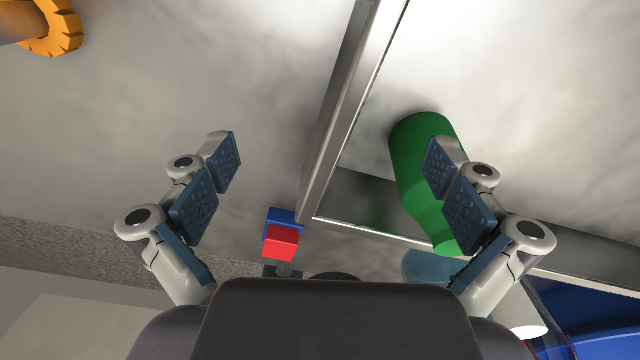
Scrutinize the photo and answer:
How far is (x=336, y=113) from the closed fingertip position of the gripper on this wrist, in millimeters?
51

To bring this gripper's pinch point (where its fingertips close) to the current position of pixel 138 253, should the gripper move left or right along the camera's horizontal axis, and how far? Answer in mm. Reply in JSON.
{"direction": "left", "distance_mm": 70}

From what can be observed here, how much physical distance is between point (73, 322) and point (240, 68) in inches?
154.93

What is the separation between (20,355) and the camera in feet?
7.793

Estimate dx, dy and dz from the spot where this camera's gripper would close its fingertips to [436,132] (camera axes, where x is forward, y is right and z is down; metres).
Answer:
(0.100, 0.109, -0.029)

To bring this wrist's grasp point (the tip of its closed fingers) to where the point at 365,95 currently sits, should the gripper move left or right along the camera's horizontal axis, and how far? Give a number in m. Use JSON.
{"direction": "right", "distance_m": 0.026}

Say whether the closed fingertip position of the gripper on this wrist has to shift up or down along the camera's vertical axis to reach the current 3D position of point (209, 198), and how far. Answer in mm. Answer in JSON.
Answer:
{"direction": "down", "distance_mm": 26}

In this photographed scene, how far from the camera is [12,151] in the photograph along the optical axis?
0.339 m

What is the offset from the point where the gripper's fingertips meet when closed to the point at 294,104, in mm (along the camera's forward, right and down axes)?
(140, -35, -69)

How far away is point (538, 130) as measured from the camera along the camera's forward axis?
28.9 centimetres

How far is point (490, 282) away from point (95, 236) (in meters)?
2.729

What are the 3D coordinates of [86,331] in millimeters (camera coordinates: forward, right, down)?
(2637, -2543, 1650)

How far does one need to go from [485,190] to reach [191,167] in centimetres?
12.3

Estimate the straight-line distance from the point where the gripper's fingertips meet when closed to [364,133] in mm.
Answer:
173

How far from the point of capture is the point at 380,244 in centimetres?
45.0

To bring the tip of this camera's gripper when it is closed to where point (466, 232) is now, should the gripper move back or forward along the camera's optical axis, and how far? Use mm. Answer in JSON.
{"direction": "back", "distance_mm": 42}

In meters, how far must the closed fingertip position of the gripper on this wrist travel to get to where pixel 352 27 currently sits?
0.116

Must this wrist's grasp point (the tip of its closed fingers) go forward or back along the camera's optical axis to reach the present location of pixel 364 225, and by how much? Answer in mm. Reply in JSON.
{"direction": "forward", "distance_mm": 128}

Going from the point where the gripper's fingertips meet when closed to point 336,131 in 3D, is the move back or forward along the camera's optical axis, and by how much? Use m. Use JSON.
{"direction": "forward", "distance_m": 0.049}

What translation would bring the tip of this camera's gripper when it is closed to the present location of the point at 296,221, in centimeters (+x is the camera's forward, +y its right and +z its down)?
(12.2, -3.1, 6.2)
